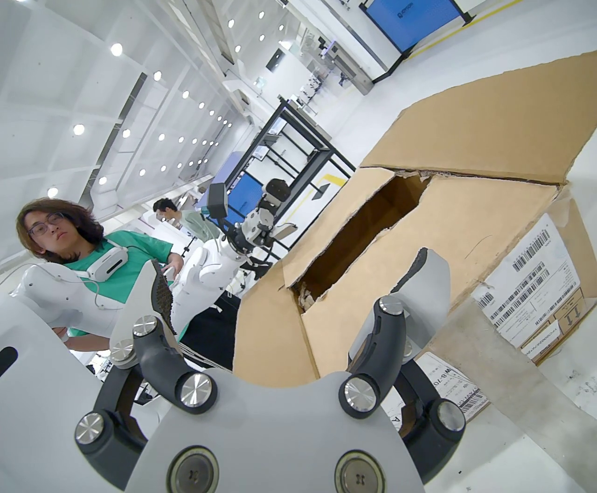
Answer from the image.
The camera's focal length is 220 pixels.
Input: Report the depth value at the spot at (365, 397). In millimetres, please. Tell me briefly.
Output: Maybe 56 millimetres.
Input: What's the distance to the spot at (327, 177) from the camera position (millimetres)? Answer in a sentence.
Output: It's roughly 2986 millimetres from the lens.
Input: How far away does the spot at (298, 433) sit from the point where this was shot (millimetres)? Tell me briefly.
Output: Roughly 53 millimetres from the viewpoint.
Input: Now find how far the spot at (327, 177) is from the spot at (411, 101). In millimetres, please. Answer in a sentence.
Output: I'd say 1289 millimetres.
